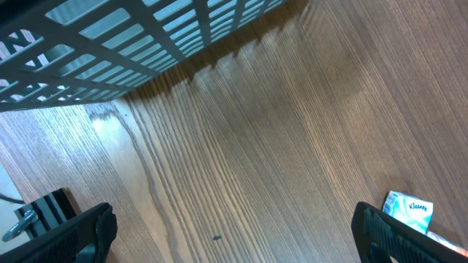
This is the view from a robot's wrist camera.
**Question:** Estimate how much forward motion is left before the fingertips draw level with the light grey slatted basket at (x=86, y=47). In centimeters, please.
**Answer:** Roughly 7.4 cm

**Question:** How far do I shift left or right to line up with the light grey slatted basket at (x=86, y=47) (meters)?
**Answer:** Left: 0.086 m

